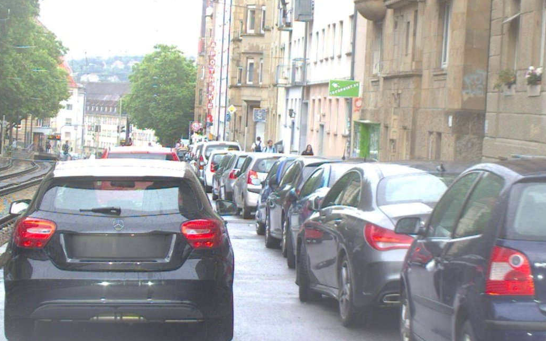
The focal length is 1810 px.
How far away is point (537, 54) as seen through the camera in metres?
32.4

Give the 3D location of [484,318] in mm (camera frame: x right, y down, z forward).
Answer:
(1138, 792, 9817)

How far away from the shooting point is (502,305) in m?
9.83

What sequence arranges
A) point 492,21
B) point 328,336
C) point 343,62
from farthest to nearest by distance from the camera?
point 343,62, point 492,21, point 328,336

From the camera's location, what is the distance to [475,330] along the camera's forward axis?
10.0 m

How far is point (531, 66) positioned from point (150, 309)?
21.6 metres

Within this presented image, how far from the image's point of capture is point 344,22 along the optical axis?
6968cm

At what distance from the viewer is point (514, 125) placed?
1345 inches

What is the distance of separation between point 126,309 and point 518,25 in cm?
2220

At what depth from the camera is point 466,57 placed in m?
40.1

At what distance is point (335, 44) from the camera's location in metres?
71.9

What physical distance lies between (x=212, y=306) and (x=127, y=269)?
67 centimetres

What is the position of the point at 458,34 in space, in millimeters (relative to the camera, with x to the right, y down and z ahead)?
(4282, -3123, 42131)

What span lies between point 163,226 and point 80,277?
710 millimetres

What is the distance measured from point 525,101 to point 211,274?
68.1ft

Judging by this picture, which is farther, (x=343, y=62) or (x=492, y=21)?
(x=343, y=62)

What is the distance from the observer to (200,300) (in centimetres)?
1309

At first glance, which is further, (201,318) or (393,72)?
(393,72)

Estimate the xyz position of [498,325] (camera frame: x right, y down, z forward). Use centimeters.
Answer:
(121, 83, 978)

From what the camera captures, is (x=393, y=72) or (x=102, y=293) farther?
(x=393, y=72)

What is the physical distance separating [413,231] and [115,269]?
91.7 inches

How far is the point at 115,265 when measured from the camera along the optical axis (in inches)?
518

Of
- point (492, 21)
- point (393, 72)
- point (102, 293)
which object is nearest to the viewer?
point (102, 293)
